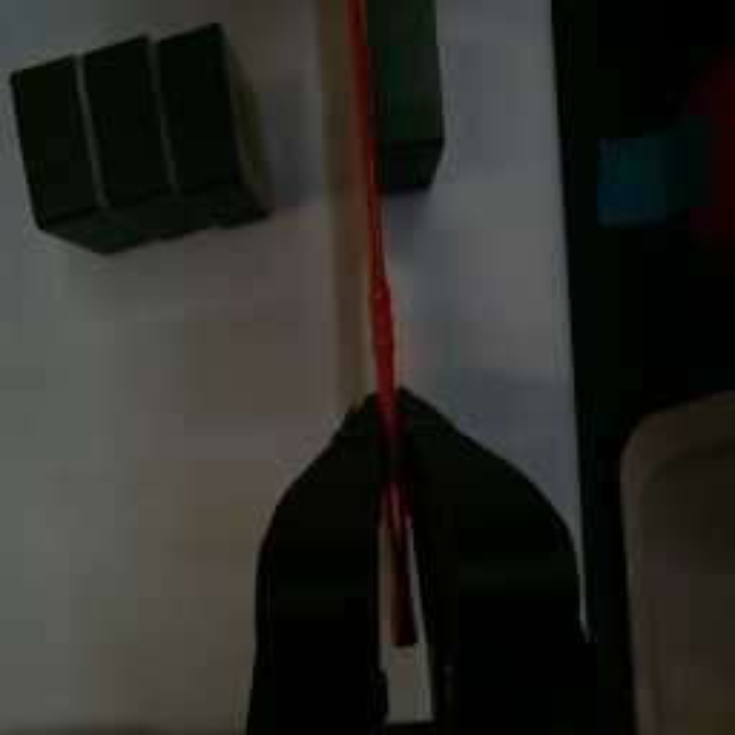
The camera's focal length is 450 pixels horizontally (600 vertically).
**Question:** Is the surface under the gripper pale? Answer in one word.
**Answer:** Yes

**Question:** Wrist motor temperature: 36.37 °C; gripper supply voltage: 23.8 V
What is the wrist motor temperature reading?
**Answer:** 36.37 °C

**Question:** Say the depth of the point at x=696, y=518. I need it in cm. No need to be exact.
**Answer:** 17 cm.

**Question:** camera to the block at x=139, y=130 distance pls
I need it in cm. No need to be exact.
**Answer:** 13 cm.

**Question:** What's the 3D distance the point at x=501, y=265 to the block at x=139, y=130? I need it in cm. No need to be exact.
**Answer:** 12 cm.

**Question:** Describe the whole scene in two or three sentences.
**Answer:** A black gripper holds a thin red object over a pale surface in dim light. Dark green blocks sit on the surface, three of them side by side on the left and another beside the red object. On the right there is a dark area with a piece of blue tape, something red and the rounded corner of a pale container.

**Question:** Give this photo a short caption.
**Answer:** Gripper holding a thin red object

